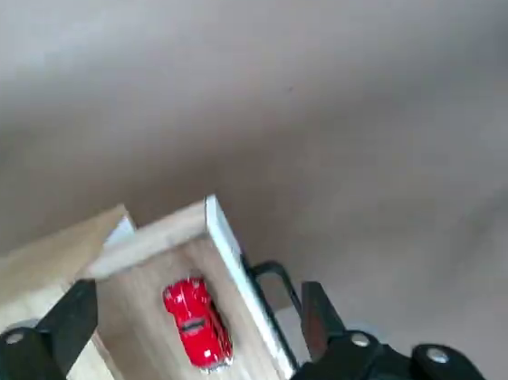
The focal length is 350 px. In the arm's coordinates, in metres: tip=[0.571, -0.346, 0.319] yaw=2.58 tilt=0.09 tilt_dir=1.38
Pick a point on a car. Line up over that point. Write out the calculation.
Car: pixel (199, 323)
Where the gripper would land: (209, 160)
Error right in the picture ≈ -0.011 m
Error up in the picture ≈ -0.144 m
Picture right, in the arm's axes = (cos(yaw), sin(yaw)) = (cos(2.58), sin(2.58)) = (-0.846, 0.533)
Picture up, in the arm's axes = (-sin(yaw), cos(yaw)) = (-0.533, -0.846)
Move = error right · picture right + error up · picture up = -0.011 · (-0.846, 0.533) + (-0.144) · (-0.533, -0.846) = (0.086, 0.116) m
Target = tip + move = (0.571, -0.346) + (0.086, 0.116) = (0.657, -0.230) m
Distance to move = √(0.086² + 0.116²) = 0.144 m
Lined up already (within 0.02 m)? 0.144 ≥ 0.02, so no
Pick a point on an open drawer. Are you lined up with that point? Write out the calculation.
Open drawer: pixel (150, 312)
Where the gripper would land: (209, 160)
Error right in the picture ≈ -0.065 m
Error up in the picture ≈ -0.148 m
Picture right, in the arm's axes = (cos(yaw), sin(yaw)) = (cos(2.58), sin(2.58)) = (-0.846, 0.533)
Picture up, in the arm's axes = (-sin(yaw), cos(yaw)) = (-0.533, -0.846)
Move = error right · picture right + error up · picture up = -0.065 · (-0.846, 0.533) + (-0.148) · (-0.533, -0.846) = (0.134, 0.091) m
Target = tip + move = (0.571, -0.346) + (0.134, 0.091) = (0.705, -0.255) m
Distance to move = √(0.134² + 0.091²) = 0.162 m
Lined up (within 0.02 m)? 0.162 ≥ 0.02, so no
